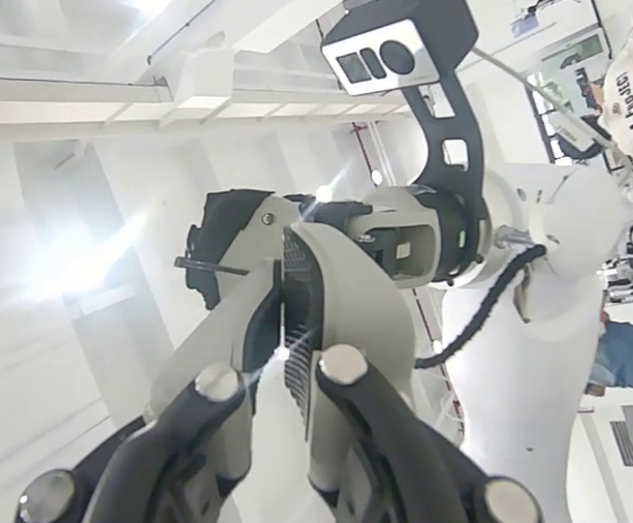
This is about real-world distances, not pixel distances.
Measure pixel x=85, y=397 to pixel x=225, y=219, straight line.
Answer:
534.5 centimeters
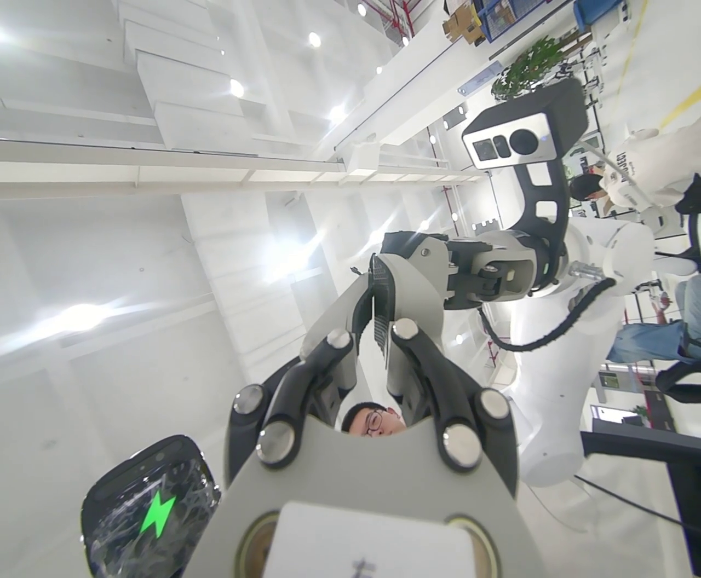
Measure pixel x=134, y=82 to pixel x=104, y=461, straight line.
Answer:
475.0 centimeters
